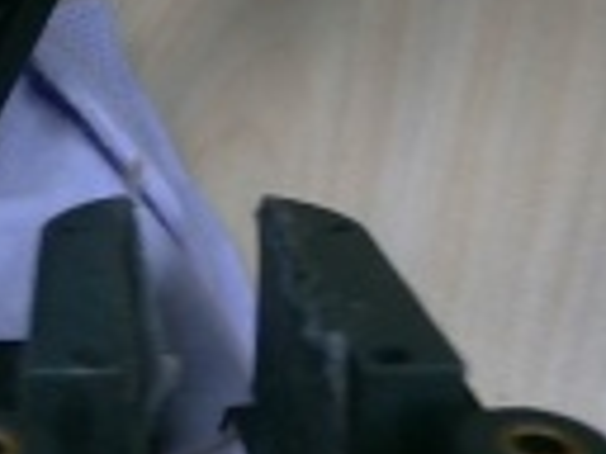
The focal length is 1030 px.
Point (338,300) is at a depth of 3 inches.
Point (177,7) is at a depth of 6 inches.
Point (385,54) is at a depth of 6 inches.
